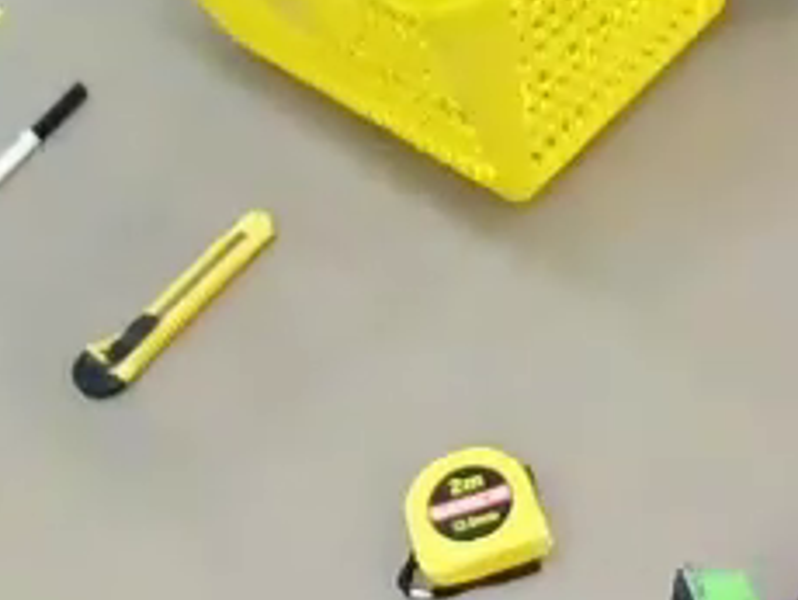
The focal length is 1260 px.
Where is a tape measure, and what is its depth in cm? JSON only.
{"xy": [473, 511], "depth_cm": 54.7}
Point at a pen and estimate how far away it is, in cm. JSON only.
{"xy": [36, 136], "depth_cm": 84.6}
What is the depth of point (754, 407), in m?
0.557
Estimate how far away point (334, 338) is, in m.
0.664
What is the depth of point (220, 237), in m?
0.727
